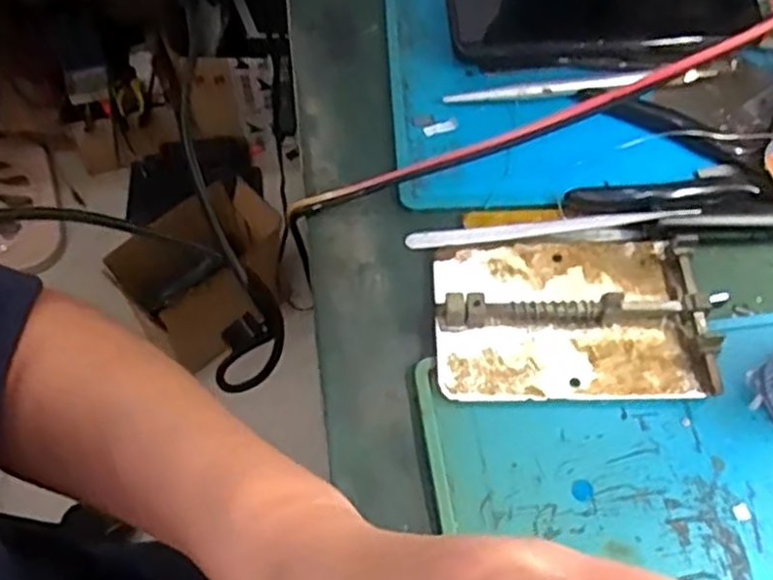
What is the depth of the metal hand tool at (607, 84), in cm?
39.2
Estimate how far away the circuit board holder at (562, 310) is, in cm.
32.3
